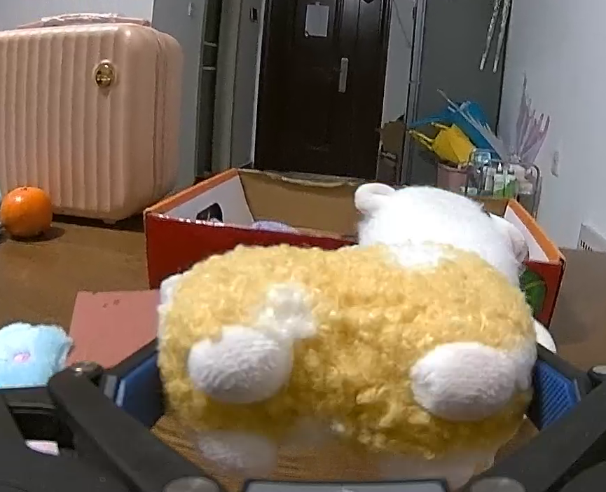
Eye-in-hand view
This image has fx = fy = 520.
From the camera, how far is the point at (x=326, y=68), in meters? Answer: approx. 4.689m
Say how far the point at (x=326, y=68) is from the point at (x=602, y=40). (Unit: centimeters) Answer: approx. 358.3cm
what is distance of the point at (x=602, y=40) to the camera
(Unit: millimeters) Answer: approx. 1330mm
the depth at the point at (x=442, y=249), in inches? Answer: approx. 4.9in
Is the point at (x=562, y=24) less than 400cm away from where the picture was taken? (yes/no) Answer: yes
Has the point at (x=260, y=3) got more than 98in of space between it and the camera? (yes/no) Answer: yes
